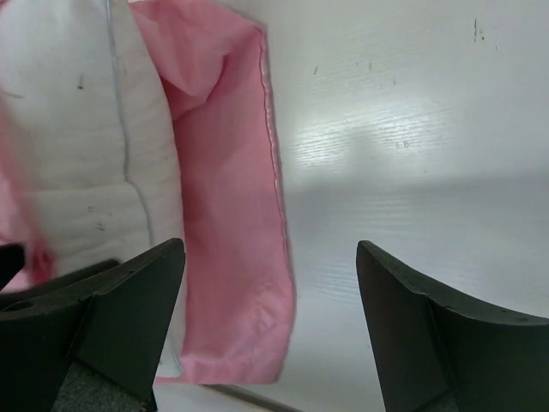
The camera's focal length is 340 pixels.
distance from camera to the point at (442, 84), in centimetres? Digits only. 22.7
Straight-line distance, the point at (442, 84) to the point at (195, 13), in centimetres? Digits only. 22.3
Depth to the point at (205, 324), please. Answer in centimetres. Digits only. 39.6
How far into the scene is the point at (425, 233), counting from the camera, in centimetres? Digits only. 25.1
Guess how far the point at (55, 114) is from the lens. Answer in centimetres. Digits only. 25.6
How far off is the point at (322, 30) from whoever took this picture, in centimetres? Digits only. 26.8
